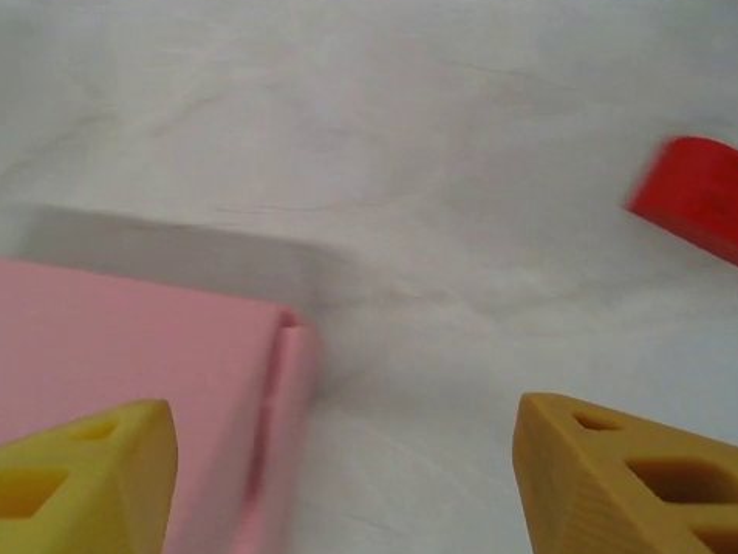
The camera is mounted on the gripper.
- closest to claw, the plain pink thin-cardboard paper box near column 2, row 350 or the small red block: the plain pink thin-cardboard paper box
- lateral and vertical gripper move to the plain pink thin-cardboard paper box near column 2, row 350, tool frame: 11.2 cm to the left / 6.1 cm down
